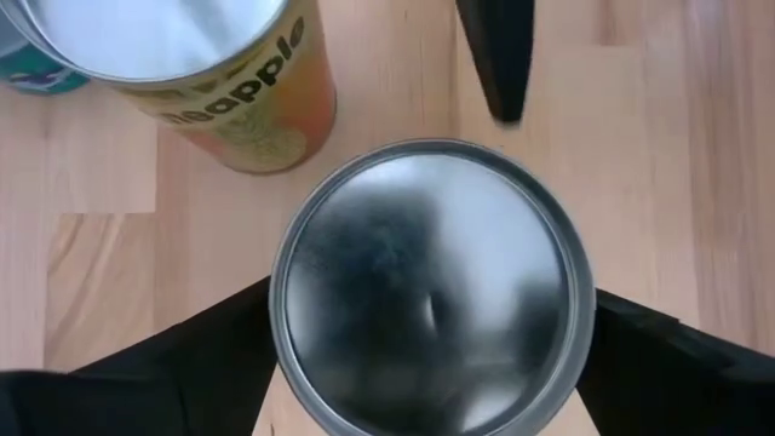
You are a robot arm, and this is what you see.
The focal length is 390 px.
Please report the distance between the fingertips and the green-labelled can. Report lengths in metres. A rough figure will do. Reply in plain English.
Straight-line range from the fingertips to the green-labelled can: 0.03 m.

